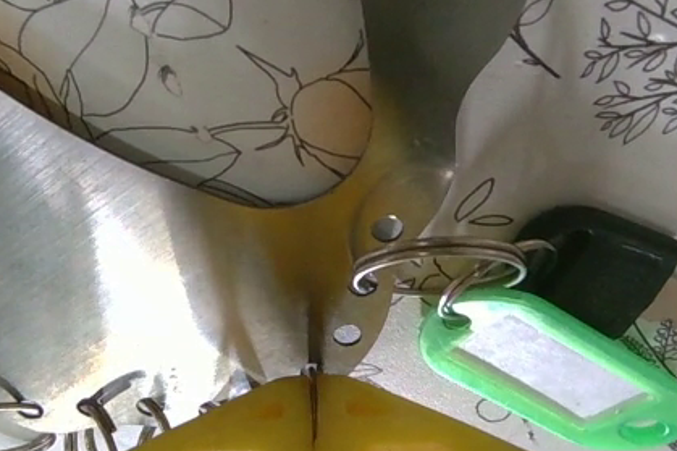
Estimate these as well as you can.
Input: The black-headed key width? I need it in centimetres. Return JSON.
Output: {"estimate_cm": 2.1}
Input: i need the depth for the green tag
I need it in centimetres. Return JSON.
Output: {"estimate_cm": 9.5}
